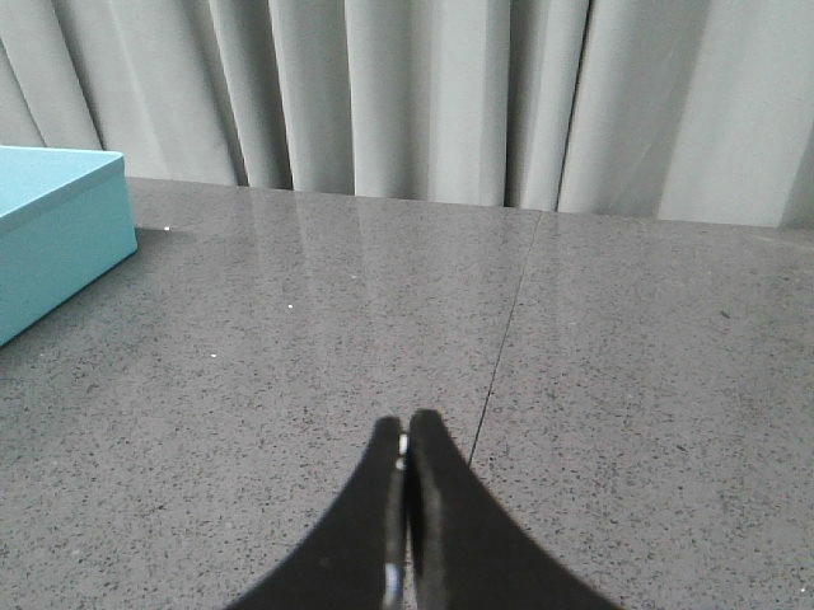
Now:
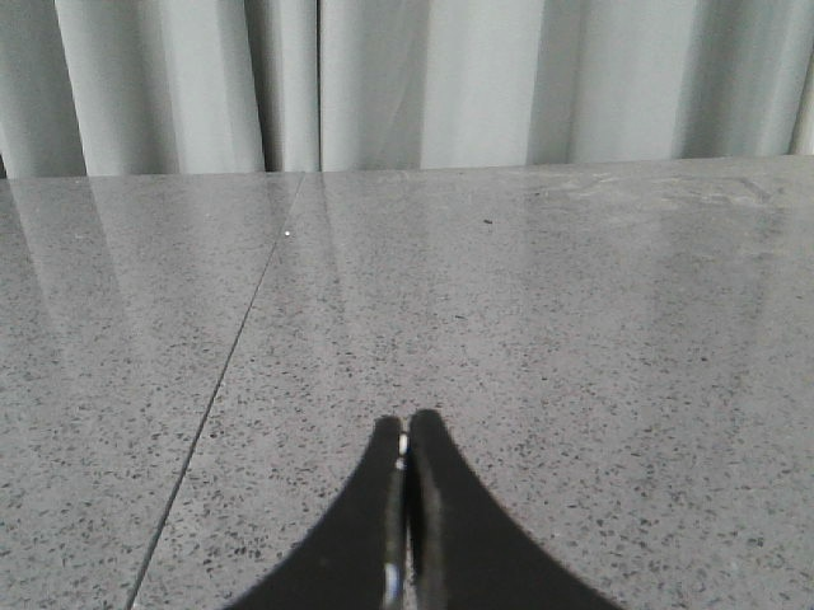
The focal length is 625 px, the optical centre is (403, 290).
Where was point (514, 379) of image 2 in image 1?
[723, 537]
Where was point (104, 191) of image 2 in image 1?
[367, 211]
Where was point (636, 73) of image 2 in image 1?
out of view
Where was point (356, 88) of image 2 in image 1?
[606, 137]
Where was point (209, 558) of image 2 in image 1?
out of view
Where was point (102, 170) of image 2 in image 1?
[367, 191]
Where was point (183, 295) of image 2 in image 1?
[435, 362]
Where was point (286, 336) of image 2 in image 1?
[519, 432]
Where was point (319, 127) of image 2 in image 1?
[562, 169]
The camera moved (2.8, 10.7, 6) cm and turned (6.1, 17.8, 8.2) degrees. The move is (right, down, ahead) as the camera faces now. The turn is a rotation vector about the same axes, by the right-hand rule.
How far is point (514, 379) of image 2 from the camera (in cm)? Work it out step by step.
In image 1: (723, 537)
Lens distortion: small
With the camera's turn undone = (723, 537) rotated by (-6.1, -17.8, -8.2) degrees = (547, 553)
Disparity in y = 553 - 379 = 174 px
Pixels from centre = 553 - 290 = 263 px
Depth = (focal length * move down - pixels from centre * move ahead) / disparity = (625 * 10.7 - 263 * 6) / 174 = (6687.5 - 1578) / 174 = 5109.5 / 174 = 29.4 cm
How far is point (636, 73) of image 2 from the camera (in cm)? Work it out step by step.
In image 1: out of view, so can't triangulate
Depth: about 66.4 cm
